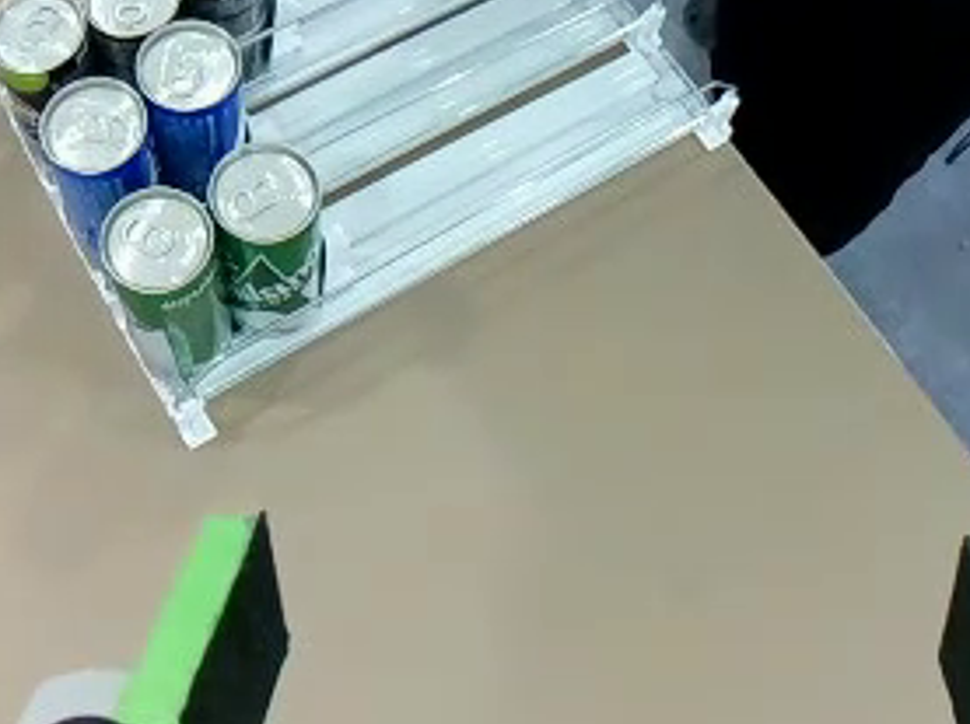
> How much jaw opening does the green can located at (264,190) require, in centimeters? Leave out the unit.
4.7
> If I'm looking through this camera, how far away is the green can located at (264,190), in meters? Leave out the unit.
0.565
